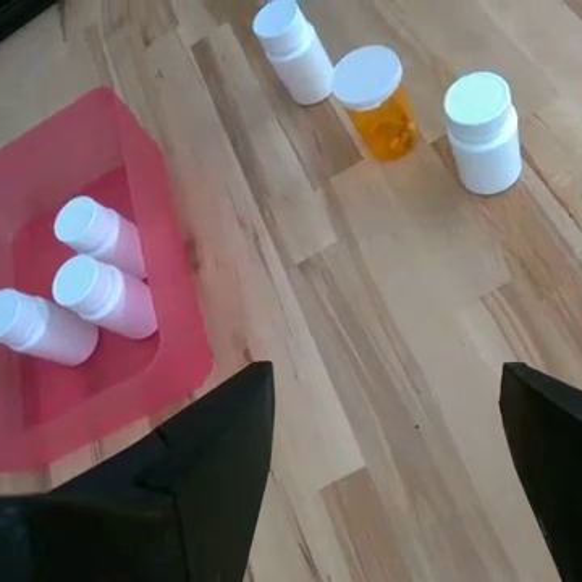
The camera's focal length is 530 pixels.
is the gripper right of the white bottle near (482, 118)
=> no
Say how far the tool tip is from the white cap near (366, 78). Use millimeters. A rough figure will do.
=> 260
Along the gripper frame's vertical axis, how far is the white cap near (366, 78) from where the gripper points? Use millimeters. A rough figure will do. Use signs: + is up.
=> 65
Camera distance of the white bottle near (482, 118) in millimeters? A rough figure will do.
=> 278
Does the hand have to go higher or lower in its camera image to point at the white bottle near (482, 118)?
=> up
